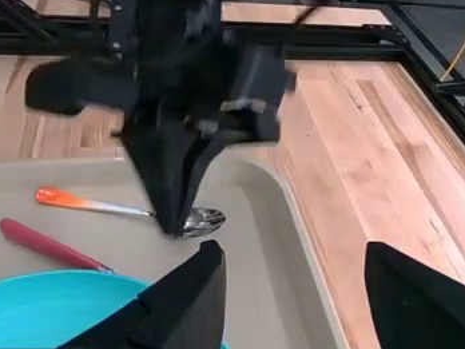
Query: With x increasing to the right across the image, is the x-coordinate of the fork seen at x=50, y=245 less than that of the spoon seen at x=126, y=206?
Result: yes
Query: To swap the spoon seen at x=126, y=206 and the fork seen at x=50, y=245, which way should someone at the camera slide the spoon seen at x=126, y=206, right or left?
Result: left
